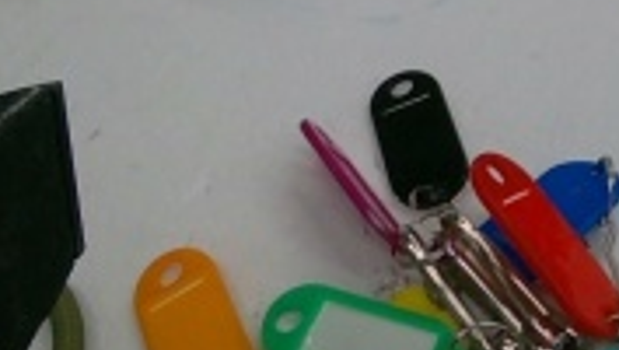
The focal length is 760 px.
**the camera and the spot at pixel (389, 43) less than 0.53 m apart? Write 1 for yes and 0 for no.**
1

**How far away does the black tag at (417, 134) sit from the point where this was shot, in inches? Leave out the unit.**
8

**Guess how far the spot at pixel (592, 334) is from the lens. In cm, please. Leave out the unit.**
16

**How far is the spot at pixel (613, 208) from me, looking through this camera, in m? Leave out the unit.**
0.19

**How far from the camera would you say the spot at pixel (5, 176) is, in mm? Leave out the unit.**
80

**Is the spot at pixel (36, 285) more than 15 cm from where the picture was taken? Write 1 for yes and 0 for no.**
0

